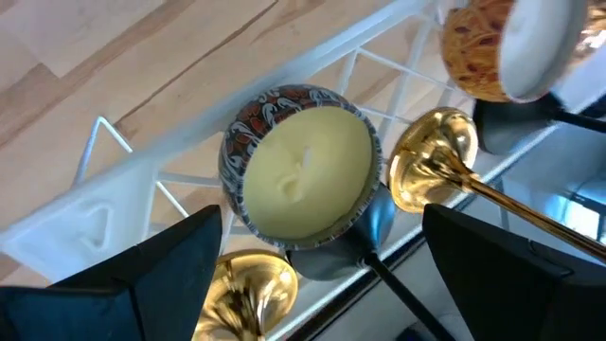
true width of the pale-yellow tealight candle: 6 cm.
measured depth of the pale-yellow tealight candle: 12 cm.
